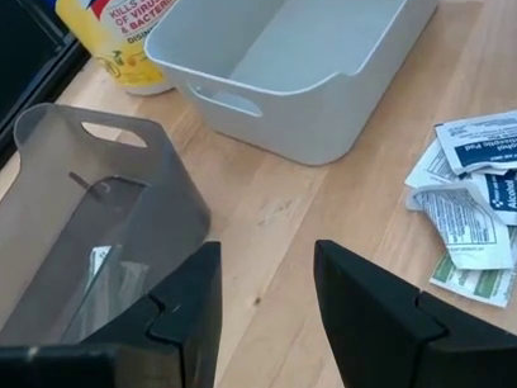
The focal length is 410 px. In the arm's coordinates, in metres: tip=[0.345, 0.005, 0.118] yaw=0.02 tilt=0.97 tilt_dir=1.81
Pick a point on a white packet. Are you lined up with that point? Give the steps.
White packet: at (499, 141)
Going straight down, the gripper lands at: (323, 350)
Offset right in the picture ≈ 0.112 m
Offset up in the picture ≈ 0.100 m
Picture right, in the arm's axes = (cos(yaw), sin(yaw)) = (cos(0.02), sin(0.02)) = (1.000, 0.020)
Picture up, in the arm's axes = (-sin(yaw), cos(yaw)) = (-0.020, 1.000)
Move = offset right × picture right + offset up × picture up = 0.112 × (1.000, 0.020) + 0.100 × (-0.020, 1.000) = (0.110, 0.102) m
Target = tip + move = (0.345, 0.005) + (0.110, 0.102) = (0.455, 0.107) m
Length of the move = √(0.110² + 0.102²) = 0.150 m
Lined up (within 0.02 m)? 0.150 ≥ 0.02, so no
